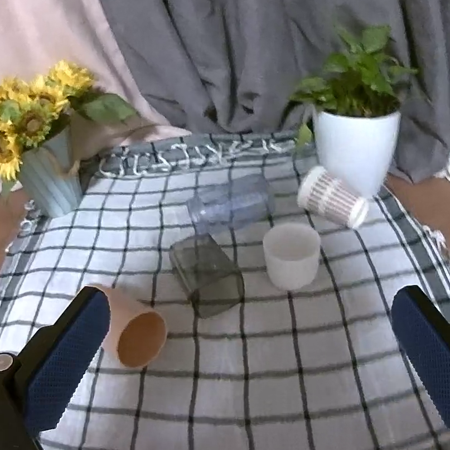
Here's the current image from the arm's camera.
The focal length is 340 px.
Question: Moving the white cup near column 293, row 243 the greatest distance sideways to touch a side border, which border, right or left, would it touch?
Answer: left

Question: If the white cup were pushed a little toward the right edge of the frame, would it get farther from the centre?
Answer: yes

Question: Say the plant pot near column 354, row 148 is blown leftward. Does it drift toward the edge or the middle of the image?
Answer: the middle

